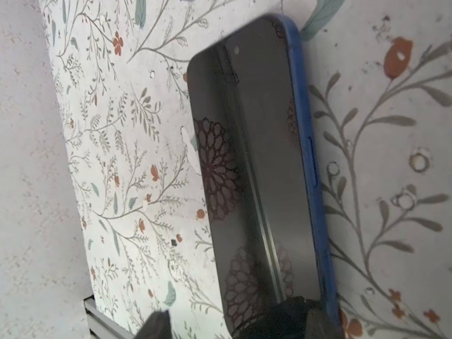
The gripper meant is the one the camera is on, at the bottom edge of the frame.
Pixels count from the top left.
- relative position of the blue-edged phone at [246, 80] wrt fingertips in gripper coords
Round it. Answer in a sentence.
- I'd say 0.00m to the right, 0.06m up and 0.07m forward.
